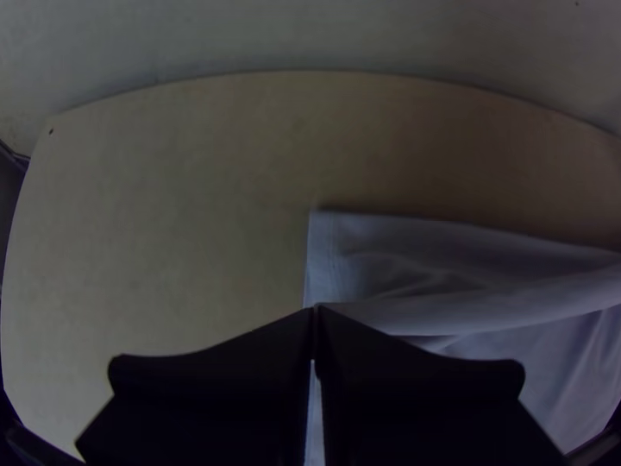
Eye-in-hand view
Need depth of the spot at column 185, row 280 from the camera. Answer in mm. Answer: Approximately 190 mm.
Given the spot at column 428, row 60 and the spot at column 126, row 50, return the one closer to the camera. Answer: The spot at column 126, row 50.
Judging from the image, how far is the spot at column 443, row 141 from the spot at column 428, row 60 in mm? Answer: Approximately 94 mm.
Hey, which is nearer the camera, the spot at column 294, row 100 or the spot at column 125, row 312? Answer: The spot at column 125, row 312.
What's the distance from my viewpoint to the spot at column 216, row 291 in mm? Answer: Approximately 188 mm.
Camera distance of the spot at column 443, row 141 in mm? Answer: Approximately 245 mm.
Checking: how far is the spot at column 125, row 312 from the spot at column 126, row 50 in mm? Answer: Approximately 244 mm.
